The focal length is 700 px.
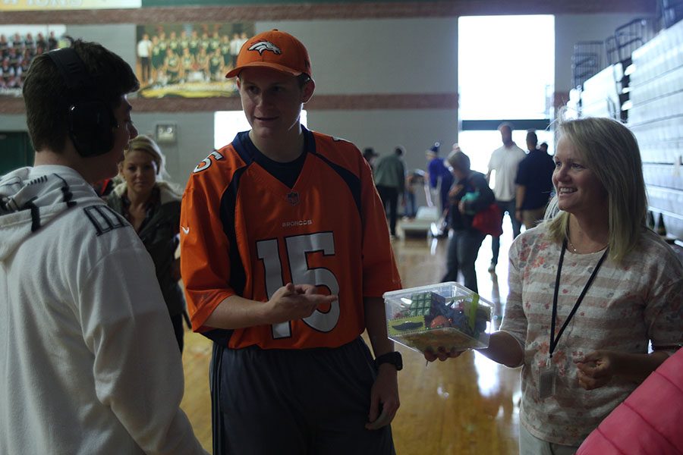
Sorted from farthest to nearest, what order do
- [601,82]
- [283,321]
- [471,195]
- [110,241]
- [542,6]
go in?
1. [542,6]
2. [601,82]
3. [471,195]
4. [283,321]
5. [110,241]

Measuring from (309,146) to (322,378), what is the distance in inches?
25.4

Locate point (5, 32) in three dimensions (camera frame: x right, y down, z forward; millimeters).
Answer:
(-9057, -5271, 18844)

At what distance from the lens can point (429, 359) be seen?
1.77m

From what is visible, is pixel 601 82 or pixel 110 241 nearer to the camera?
pixel 110 241

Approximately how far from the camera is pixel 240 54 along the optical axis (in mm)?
1909

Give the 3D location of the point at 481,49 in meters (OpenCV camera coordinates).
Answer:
(3.65, -4.64, 18.23)

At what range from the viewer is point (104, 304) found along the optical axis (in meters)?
1.25

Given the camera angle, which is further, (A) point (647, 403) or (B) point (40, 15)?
(B) point (40, 15)

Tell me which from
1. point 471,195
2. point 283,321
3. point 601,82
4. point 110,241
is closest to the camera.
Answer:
point 110,241

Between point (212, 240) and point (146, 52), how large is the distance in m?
18.1

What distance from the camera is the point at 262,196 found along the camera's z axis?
6.15 ft

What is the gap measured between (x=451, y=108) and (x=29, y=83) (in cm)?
1741

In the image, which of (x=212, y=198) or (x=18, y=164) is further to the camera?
(x=18, y=164)

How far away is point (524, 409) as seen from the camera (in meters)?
2.04

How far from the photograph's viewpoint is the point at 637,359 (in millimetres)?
1776

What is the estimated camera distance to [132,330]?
4.23 feet

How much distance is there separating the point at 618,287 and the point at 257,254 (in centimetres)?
96

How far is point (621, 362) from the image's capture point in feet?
5.70

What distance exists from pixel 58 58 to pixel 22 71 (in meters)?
19.9

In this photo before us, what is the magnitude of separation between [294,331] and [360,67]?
17.1 metres

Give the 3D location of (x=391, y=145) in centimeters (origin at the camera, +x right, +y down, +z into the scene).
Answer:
(131, -216, 1834)

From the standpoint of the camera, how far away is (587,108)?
545 inches
